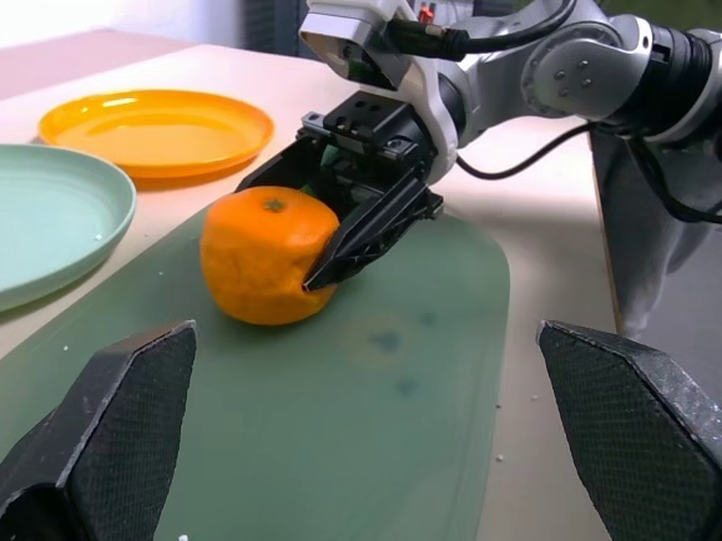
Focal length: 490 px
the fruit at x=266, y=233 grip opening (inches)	2
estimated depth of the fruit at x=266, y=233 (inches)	8
